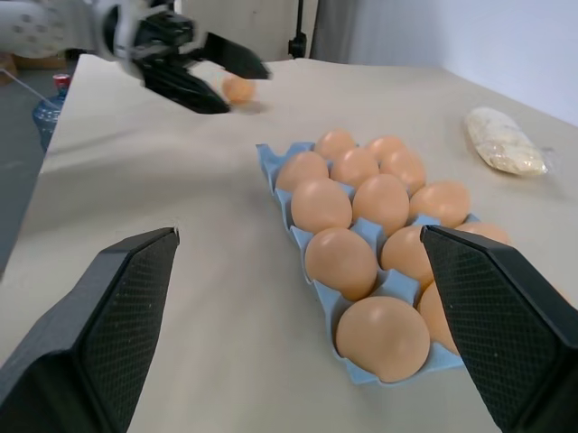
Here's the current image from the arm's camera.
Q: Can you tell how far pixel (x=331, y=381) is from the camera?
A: It's 187 mm away.
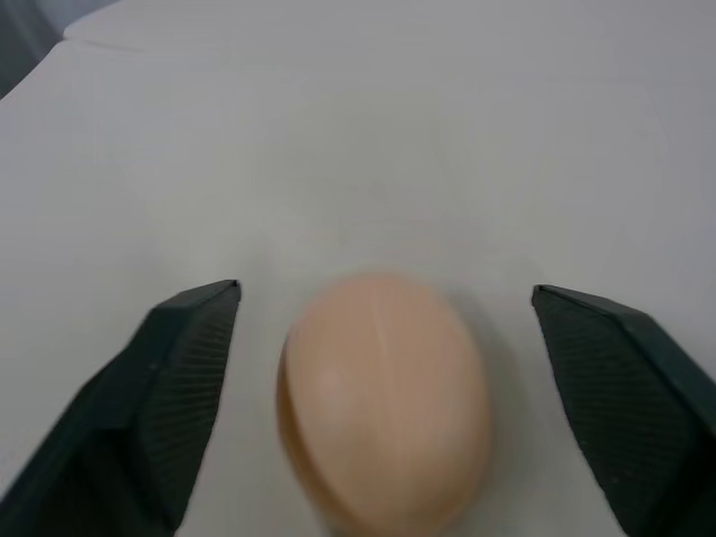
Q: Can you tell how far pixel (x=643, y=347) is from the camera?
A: It's 66 mm away.
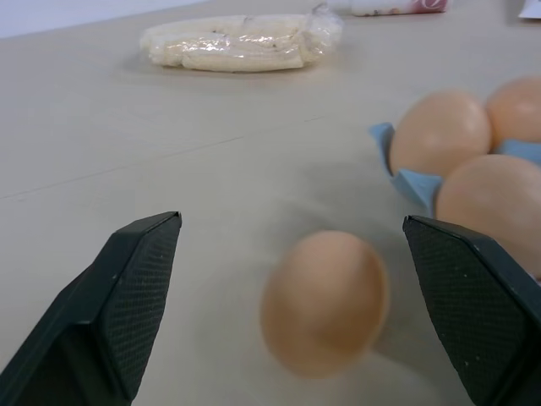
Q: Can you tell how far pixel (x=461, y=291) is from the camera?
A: It's 72 mm away.
